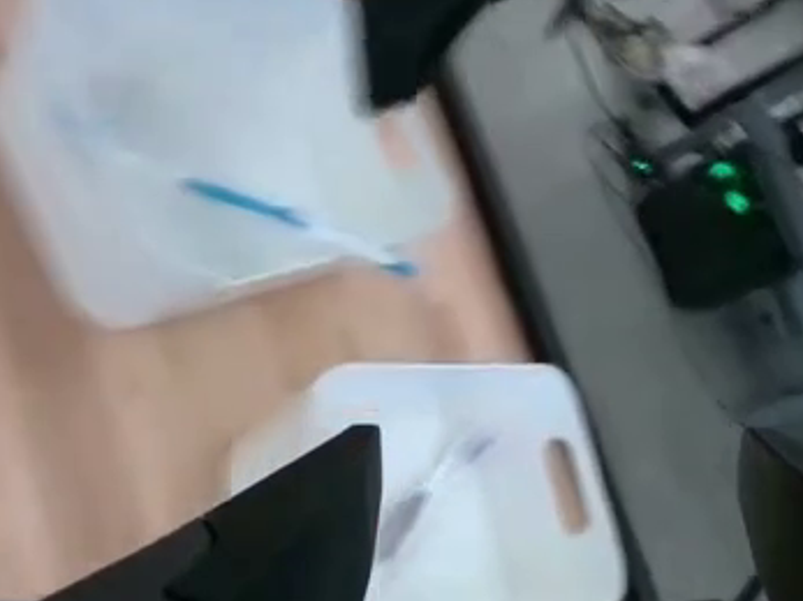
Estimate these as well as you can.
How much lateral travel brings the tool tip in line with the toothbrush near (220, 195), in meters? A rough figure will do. Left: 0.14 meters.
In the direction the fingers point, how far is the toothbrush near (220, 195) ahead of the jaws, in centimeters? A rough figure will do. 27 centimeters.
